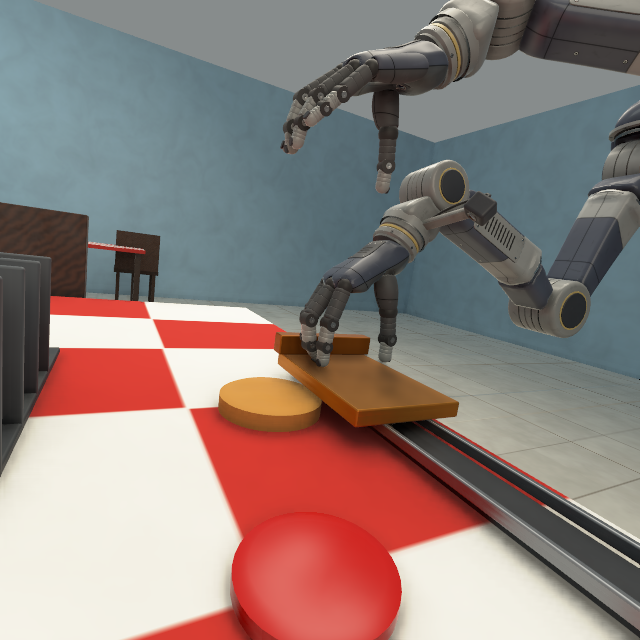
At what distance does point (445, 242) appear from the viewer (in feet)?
24.847

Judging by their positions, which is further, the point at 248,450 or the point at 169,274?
the point at 169,274

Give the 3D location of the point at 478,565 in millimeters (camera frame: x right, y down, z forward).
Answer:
(86, 133, 209)

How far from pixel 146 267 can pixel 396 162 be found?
17.100 feet

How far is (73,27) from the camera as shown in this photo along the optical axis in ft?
16.369

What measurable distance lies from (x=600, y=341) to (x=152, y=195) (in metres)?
6.629

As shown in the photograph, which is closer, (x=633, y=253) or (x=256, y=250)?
(x=633, y=253)

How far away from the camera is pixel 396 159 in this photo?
24.967 feet

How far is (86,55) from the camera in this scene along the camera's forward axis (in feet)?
16.750

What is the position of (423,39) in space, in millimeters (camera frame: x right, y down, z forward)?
(105, -285, 391)

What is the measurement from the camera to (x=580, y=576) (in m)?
0.193

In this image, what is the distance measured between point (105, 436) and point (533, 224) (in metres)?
6.860

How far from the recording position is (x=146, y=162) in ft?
18.581

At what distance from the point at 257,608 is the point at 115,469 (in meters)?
0.145

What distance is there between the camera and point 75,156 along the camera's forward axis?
5265 mm

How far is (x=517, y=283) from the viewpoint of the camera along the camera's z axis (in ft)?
1.895

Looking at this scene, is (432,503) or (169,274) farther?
(169,274)

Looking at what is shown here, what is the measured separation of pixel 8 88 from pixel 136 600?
6740 millimetres

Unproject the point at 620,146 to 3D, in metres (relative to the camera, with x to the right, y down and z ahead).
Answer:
(0.523, -0.302, 0.670)

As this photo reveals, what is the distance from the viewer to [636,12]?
354 mm

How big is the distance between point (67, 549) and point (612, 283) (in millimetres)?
6239

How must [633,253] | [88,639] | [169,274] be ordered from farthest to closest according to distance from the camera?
[169,274] → [633,253] → [88,639]

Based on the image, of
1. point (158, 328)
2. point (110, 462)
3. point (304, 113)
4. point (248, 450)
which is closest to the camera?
point (110, 462)
